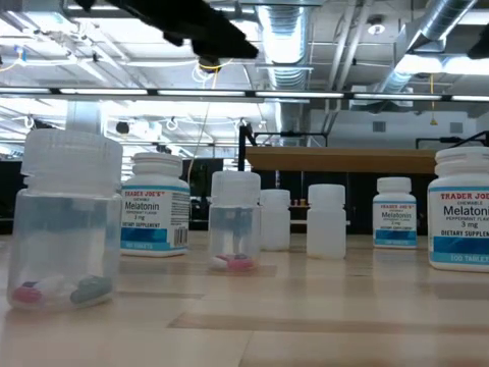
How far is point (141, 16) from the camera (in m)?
0.297
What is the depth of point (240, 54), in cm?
39.0
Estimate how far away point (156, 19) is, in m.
0.354
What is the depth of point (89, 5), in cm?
39.1
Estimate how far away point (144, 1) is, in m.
0.314
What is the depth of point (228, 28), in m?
0.334
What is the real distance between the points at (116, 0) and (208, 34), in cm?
12.6
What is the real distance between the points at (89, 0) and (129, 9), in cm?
14.9
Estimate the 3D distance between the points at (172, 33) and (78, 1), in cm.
14.4
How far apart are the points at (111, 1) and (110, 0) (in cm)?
0.1
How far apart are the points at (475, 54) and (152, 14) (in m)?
0.369
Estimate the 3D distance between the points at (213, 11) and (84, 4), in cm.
17.6
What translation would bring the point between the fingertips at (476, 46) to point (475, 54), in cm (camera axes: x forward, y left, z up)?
1.8, -0.9, -0.2
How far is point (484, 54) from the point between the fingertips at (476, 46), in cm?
2.5
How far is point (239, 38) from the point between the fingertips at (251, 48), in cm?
2.8
